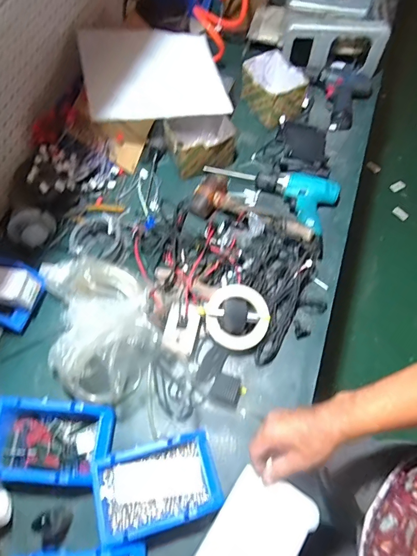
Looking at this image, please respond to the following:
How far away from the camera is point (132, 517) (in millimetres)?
568

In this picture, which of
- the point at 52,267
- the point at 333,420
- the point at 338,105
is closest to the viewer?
the point at 333,420

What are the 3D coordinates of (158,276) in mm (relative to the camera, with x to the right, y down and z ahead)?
(-96, -2, 731)

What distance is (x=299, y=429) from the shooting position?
497mm

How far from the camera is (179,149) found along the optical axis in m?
0.846

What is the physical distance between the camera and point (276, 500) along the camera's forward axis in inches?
21.03

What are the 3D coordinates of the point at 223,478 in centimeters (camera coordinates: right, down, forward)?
(2.6, 33.7, 64.2)

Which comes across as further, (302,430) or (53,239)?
(53,239)

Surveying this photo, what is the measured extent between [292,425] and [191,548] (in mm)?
302

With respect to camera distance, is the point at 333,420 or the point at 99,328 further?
the point at 99,328

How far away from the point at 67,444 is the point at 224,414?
26.8cm

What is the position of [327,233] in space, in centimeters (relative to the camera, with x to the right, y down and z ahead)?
(26.9, -10.0, 86.3)

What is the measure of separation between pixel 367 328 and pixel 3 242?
52.01 inches

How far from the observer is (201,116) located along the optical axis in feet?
2.825

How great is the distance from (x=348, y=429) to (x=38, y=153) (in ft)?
2.666

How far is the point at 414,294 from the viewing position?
1.668 m

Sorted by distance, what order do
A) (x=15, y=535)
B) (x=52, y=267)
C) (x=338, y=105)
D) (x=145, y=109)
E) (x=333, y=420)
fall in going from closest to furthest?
(x=333, y=420)
(x=15, y=535)
(x=52, y=267)
(x=145, y=109)
(x=338, y=105)

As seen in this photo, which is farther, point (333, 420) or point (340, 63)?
point (340, 63)

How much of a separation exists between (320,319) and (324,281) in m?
0.082

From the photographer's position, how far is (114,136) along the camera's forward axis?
2.871 ft

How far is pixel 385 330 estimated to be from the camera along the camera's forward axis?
1.533 meters

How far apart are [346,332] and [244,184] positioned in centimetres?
88.0

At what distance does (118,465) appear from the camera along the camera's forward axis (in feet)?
1.943
